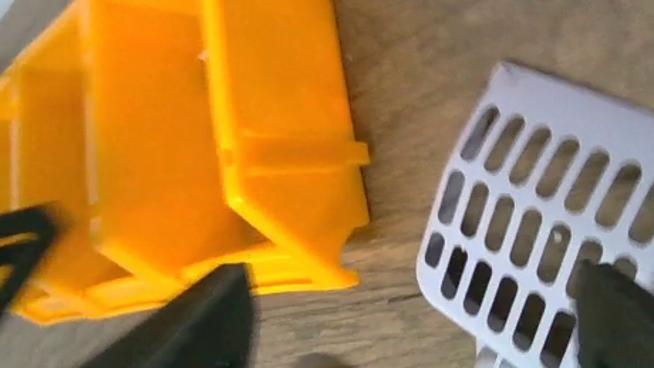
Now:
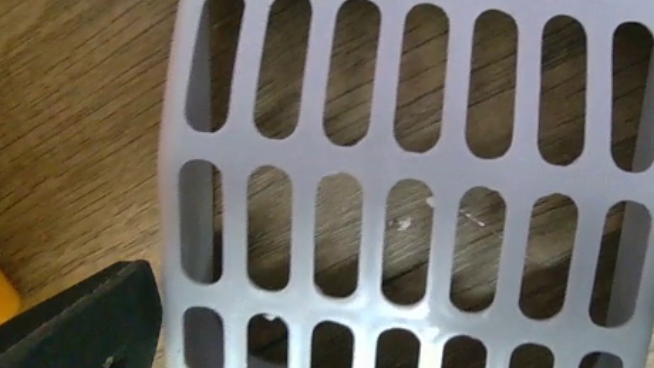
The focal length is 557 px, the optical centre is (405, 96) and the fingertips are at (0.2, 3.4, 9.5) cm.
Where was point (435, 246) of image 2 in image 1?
[537, 244]
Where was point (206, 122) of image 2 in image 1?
[467, 157]
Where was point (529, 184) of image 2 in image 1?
[584, 230]
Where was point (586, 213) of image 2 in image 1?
[606, 255]
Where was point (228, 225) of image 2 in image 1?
[460, 202]
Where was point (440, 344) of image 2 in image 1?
[526, 293]
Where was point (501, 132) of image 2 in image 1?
[583, 204]
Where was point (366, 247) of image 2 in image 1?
[508, 232]
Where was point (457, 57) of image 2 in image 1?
[576, 162]
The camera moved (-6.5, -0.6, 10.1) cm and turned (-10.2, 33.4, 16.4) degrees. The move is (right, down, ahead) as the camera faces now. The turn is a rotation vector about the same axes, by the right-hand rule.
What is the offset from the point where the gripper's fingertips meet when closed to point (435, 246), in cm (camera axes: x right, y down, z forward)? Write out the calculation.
In image 1: (537, 244)
Lens distortion: small
Corrected for the turn = (537, 244) rotated by (10.2, -33.4, -16.4) degrees = (229, 147)
Shift in x = 229 - 435 = -206 px
Pixels from centre = 229 - 405 = -176 px
Depth = (focal length * move right - pixels from centre * move ahead) / shift = (557 * (-6.5) - (-176) * 10.1) / (-206) = (-3620.5 - (-1777.6)) / (-206) = -1842.9 / (-206) = 8.9 cm
Right of the camera = (x - centre x) * depth / focal length = (435 - 405) * 8.9 / 557 = 0.5 cm
Down from the camera = (y - centre y) * depth / focal length = (246 - 96) * 8.9 / 557 = 2.4 cm
From the fingertips = (right, down, depth) - fingertips = (0.5, 2.4, 8.9) - (0.2, 3.4, 9.5) = (0.3, -1.0, -0.6) cm
If I closed now, would that point be between the fingertips? maybe
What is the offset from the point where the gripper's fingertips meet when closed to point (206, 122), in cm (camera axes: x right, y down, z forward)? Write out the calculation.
In image 1: (467, 157)
Lens distortion: small
Corrected for the turn = (467, 157) rotated by (10.2, -33.4, -16.4) degrees = (127, 86)
Shift in x = 127 - 206 = -79 px
Pixels from centre = 127 - 405 = -278 px
Depth = (focal length * move right - pixels from centre * move ahead) / shift = (557 * (-6.5) - (-278) * 10.1) / (-79) = (-3620.5 - (-2807.8)) / (-79) = -812.7 / (-79) = 10.3 cm
Right of the camera = (x - centre x) * depth / focal length = (206 - 405) * 10.3 / 557 = -3.7 cm
Down from the camera = (y - centre y) * depth / focal length = (122 - 96) * 10.3 / 557 = 0.5 cm
From the fingertips = (right, down, depth) - fingertips = (-3.7, 0.5, 10.3) - (0.2, 3.4, 9.5) = (-3.9, -2.9, 0.8) cm
If I closed now, would that point be between the fingertips? no
